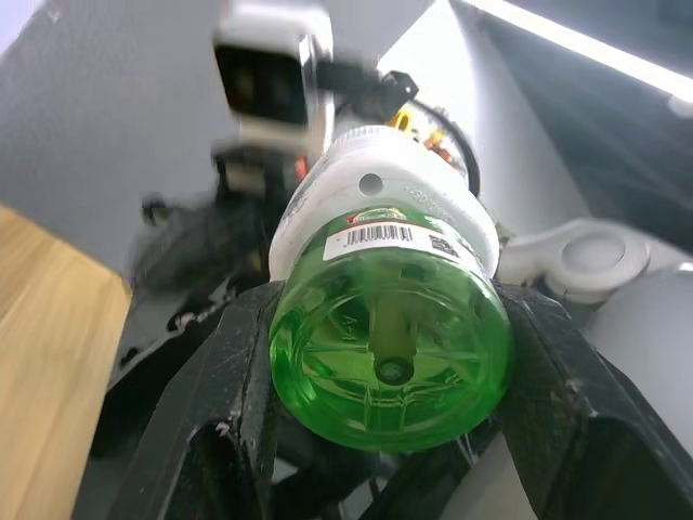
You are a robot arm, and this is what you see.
[INFO] deeper of point (55, 479) and the green liquid bottle @ (390, 353): Point (55, 479)
[INFO] point (271, 355) depth: 3.0 inches
[INFO] lens-to-point (270, 309) distance: 3.3 inches
